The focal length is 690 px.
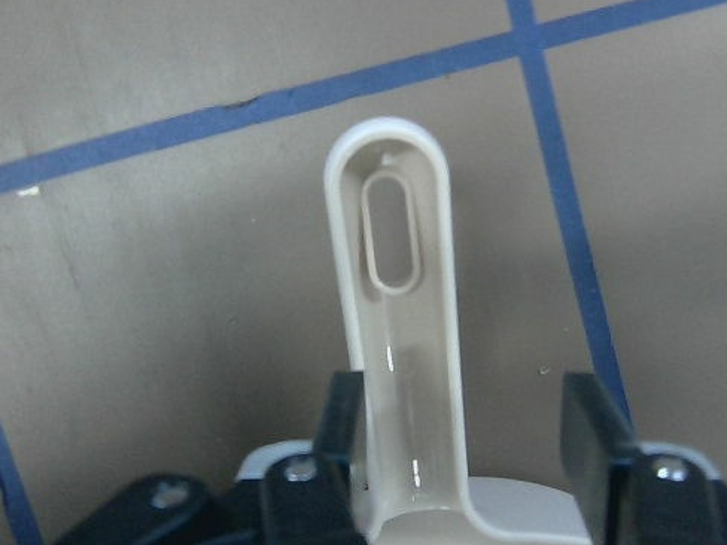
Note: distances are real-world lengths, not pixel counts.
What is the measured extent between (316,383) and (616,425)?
158 millimetres

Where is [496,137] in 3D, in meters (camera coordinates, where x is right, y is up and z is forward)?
(0.051, 0.051, 0.258)

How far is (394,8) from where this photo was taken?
25.4cm

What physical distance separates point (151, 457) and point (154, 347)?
4.1 centimetres

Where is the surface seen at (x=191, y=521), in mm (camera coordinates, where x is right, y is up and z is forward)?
(-24, -34, 98)

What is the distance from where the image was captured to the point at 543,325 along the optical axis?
0.262 meters

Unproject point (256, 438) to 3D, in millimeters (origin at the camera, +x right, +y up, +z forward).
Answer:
(-40, -63, 265)

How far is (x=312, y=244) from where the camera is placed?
0.856 feet

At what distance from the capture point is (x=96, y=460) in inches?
10.47

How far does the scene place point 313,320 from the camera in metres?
0.263

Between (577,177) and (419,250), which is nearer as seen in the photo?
(419,250)

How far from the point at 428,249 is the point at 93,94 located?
5.70 inches

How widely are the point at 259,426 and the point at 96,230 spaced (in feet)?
0.311

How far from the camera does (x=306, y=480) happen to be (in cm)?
10.3

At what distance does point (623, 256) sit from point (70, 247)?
208 mm

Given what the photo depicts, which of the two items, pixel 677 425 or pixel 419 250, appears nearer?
pixel 419 250

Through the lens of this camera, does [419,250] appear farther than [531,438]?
No

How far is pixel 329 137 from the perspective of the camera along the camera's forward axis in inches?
10.16

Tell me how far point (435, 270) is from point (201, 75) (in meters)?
0.123

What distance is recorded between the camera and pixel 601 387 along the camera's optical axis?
0.437ft

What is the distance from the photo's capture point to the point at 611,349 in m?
0.263
